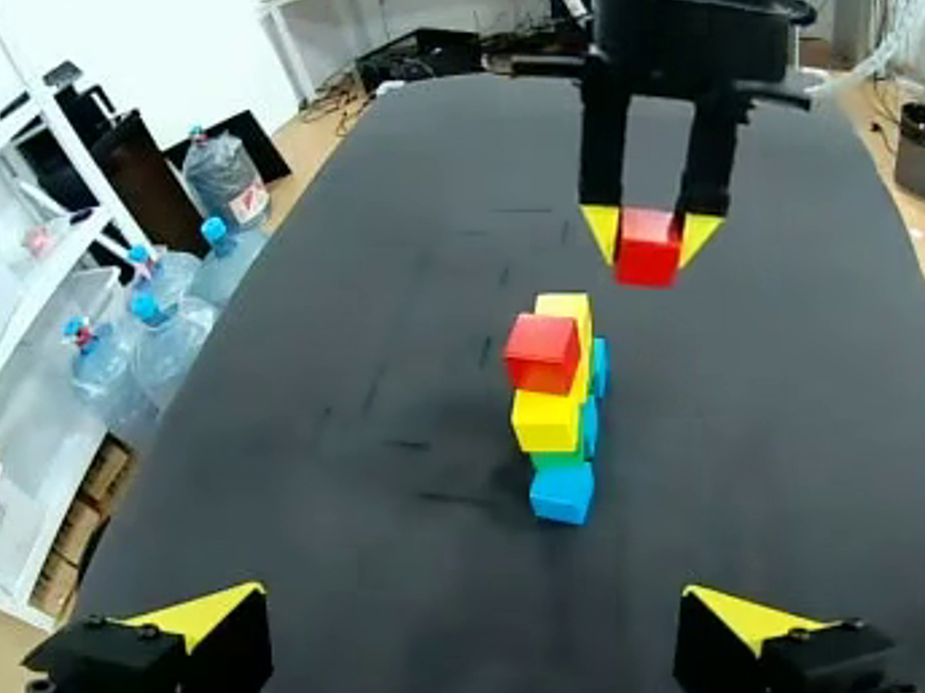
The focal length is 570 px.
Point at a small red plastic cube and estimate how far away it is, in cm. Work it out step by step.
Pixel: (541, 350)
Endpoints: (507, 350), (579, 357)
Apparent size = √((579 - 507)² + (357 - 350)²) = 72 px
Actual size ≈ 3.6 cm
Depth = focal length · actual size / apparent size = 570 · 3.6 / 72 = 28.5 cm
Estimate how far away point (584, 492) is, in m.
0.328
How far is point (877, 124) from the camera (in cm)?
169.0
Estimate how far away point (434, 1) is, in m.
2.720
